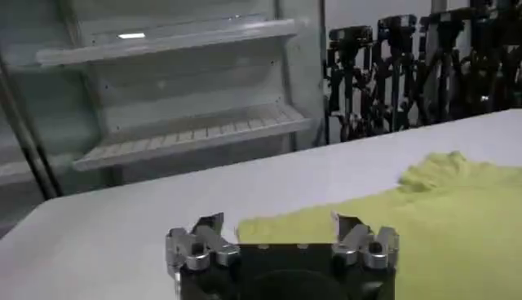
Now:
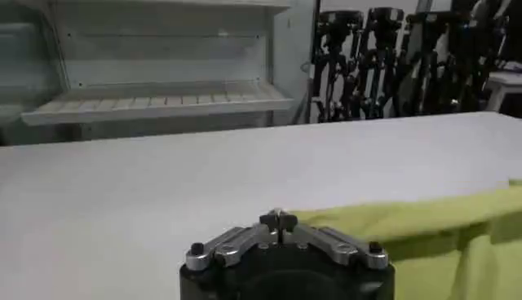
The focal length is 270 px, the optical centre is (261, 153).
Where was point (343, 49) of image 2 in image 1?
[357, 62]
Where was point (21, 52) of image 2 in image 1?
[69, 108]
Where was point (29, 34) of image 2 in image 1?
[74, 92]
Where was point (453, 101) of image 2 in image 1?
[483, 98]
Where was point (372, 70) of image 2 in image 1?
[390, 78]
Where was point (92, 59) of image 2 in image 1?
[126, 105]
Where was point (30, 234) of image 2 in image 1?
[86, 274]
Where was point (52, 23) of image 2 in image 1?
[92, 79]
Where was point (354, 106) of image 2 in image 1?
[376, 116]
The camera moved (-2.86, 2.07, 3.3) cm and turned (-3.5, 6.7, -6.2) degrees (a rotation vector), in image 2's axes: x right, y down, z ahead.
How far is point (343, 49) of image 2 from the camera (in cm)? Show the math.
In image 1: (357, 62)
Lens distortion: small
Corrected for the turn = (357, 62) rotated by (3.5, -6.7, 6.2) degrees = (334, 56)
Parallax in x = 334 - 343 = -9 px, too small to triangulate
Depth ≈ 115.0 cm
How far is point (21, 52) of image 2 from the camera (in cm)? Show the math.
In image 1: (69, 108)
Lens distortion: small
Corrected for the turn = (69, 108) rotated by (3.5, -6.7, 6.2) degrees = (21, 61)
Parallax in y = 61 - 52 = 9 px, too small to triangulate
Depth ≈ 98.6 cm
